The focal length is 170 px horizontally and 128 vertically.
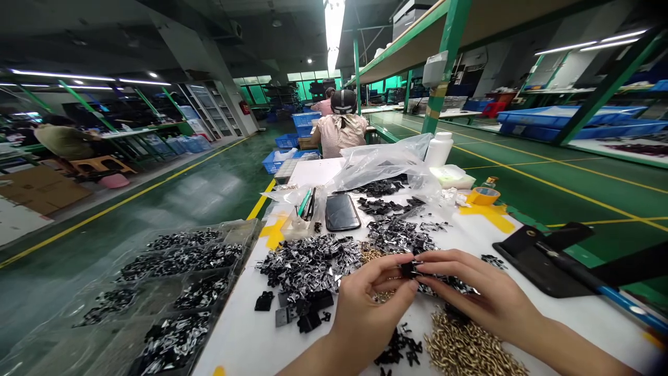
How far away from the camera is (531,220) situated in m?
0.394

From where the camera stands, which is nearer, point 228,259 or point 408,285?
point 408,285

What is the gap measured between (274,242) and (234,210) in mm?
1703

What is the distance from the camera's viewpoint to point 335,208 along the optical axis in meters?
0.527

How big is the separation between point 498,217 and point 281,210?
1.809ft

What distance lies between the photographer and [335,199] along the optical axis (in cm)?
53.7

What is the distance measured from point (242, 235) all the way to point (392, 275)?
22.46 inches

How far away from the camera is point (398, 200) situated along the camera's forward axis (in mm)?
485

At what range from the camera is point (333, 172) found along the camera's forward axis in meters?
0.739

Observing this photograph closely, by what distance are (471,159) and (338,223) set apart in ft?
2.414

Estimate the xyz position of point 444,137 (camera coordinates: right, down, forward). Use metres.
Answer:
(0.335, -0.216, 0.534)

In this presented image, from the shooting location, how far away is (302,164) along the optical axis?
2.696ft

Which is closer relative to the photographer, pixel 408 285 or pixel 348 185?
pixel 408 285

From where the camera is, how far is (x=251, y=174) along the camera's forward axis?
93.93 inches

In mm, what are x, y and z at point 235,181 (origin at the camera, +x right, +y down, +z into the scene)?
(-1513, -120, 2368)

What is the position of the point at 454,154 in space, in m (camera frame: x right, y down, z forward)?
(0.582, -0.230, 0.851)

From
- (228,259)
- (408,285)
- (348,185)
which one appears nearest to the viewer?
(408,285)

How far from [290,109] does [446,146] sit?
7.782 meters

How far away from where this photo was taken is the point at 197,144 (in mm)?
3706

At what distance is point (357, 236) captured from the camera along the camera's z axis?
363 millimetres

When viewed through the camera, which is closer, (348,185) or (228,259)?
(348,185)

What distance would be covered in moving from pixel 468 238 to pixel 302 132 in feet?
10.405

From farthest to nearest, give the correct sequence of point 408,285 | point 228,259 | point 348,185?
point 228,259, point 348,185, point 408,285
